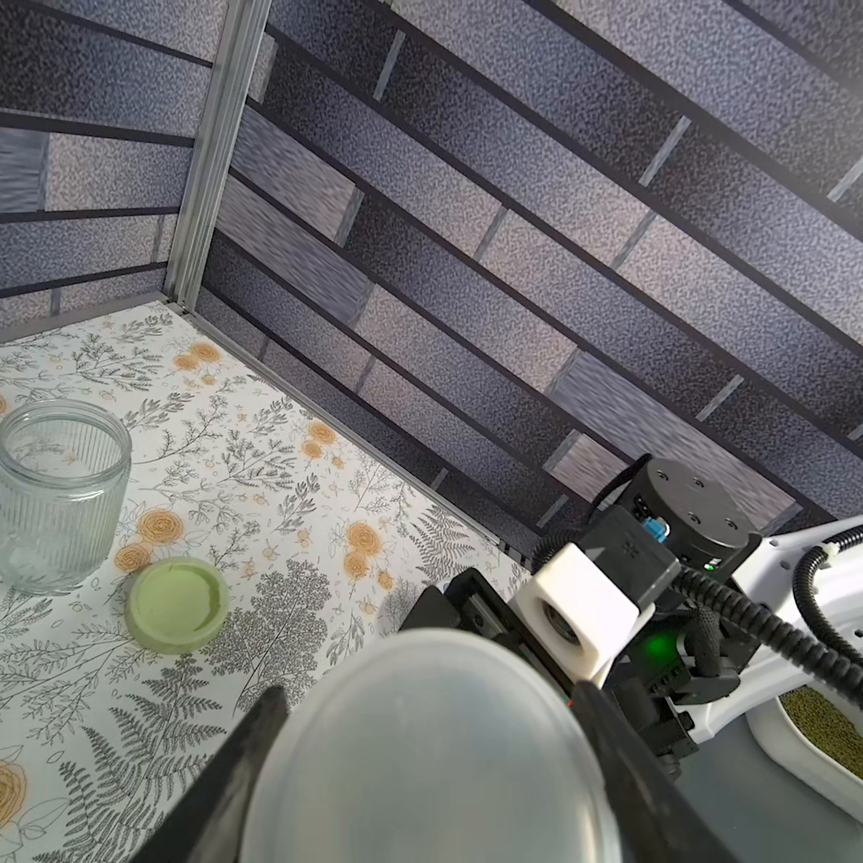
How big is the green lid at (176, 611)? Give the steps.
Physical size ~ 8.0 cm
Opposite edges: (176, 557), (176, 653)
Size in the image = 653 - 557 = 96 px
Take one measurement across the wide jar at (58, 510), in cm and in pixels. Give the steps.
Physical size ~ 13.8 cm
Opposite edges: (54, 593), (64, 399)
Size in the image = sqrt((64 - 54)**2 + (593 - 399)**2) = 194 px
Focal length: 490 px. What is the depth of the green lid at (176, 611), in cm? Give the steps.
Distance from the camera = focal length * physical size / size in the image = 490 * 8.0 / 96 = 40.8 cm
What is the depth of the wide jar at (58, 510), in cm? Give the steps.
Distance from the camera = focal length * physical size / size in the image = 490 * 13.8 / 194 = 34.9 cm
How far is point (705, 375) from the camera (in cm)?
61.2
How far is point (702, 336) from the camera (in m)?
0.60
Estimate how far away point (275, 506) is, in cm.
55.7
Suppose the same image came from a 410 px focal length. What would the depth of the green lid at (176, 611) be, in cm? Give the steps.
Distance from the camera = focal length * physical size / size in the image = 410 * 8.0 / 96 = 34.2 cm
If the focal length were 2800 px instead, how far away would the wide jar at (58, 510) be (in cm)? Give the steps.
Distance from the camera = focal length * physical size / size in the image = 2800 * 13.8 / 194 = 199.2 cm
